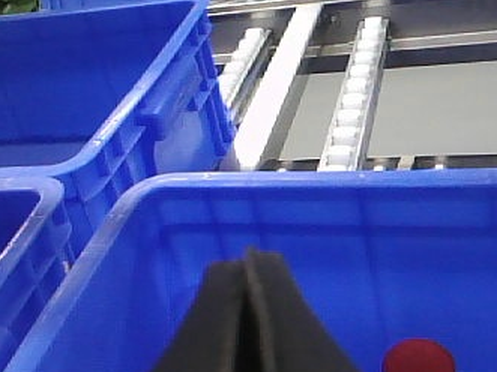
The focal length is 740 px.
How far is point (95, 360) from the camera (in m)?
0.389
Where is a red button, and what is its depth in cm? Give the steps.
Position in the image: (418, 365)
Edge pixels: (383, 370), (454, 370)
Span in pixels = 454 - 383 = 71 px
Real span ~ 3.7 cm
Depth = focal length * real span / span in pixels = 740 * 3.7 / 71 = 38.6 cm
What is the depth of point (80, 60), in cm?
82.6
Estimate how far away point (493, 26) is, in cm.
103.3
